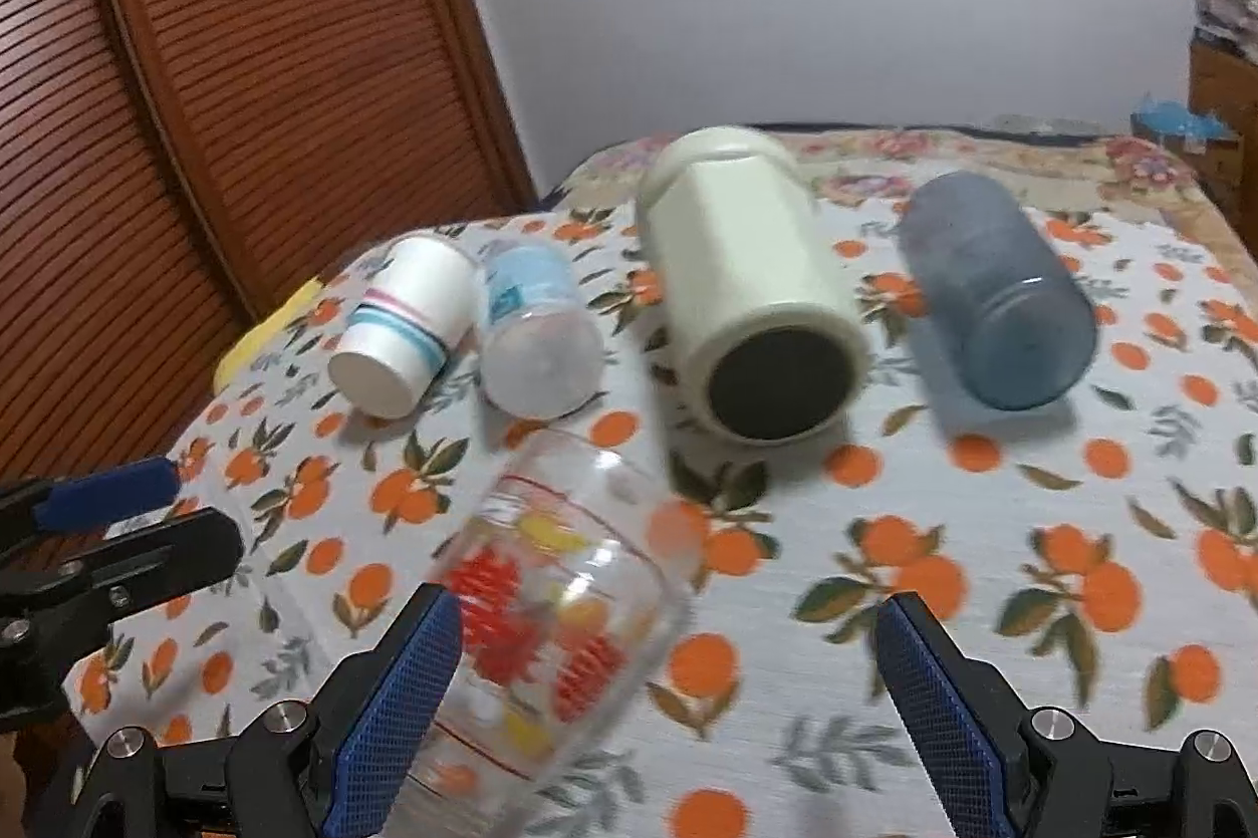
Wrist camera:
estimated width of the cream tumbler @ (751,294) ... 6.6 centimeters
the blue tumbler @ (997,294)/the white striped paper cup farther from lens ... the white striped paper cup
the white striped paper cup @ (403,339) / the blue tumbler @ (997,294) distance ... 25.9 centimeters
